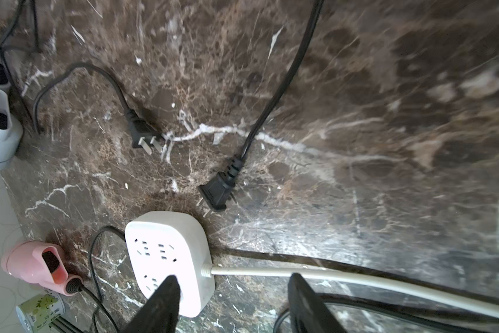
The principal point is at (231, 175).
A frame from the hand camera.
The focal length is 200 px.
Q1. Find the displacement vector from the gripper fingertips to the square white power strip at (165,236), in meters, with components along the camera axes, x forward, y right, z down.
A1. [0.092, -0.065, 0.005]

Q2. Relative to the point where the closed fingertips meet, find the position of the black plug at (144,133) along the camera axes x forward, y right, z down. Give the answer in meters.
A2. [0.088, -0.084, -0.086]

